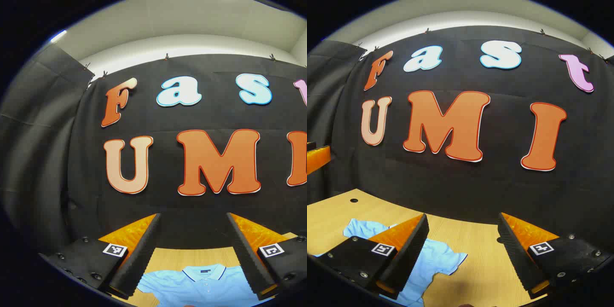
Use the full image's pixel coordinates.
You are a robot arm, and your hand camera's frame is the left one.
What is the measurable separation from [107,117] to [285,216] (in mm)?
1270

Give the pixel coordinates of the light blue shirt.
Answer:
(198, 286)

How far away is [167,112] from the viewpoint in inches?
26.80

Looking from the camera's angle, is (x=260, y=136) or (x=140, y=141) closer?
(x=260, y=136)

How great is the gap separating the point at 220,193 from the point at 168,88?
69.3cm

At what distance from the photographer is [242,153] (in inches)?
19.72

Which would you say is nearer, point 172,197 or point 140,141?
point 172,197

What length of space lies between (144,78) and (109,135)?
0.48m

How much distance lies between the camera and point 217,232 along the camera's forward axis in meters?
0.51

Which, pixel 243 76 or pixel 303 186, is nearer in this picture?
pixel 303 186

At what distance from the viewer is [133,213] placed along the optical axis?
26.10 inches

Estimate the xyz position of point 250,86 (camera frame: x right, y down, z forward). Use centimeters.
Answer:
(47.6, -42.4, 50.1)

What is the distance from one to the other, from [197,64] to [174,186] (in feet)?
2.69

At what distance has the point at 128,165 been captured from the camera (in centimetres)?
72.4

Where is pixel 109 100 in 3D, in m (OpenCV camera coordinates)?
(-0.347, -0.421, 0.889)

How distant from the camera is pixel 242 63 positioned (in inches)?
20.73

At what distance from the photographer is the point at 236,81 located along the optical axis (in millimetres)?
537

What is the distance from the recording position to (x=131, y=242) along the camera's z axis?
0.10 m
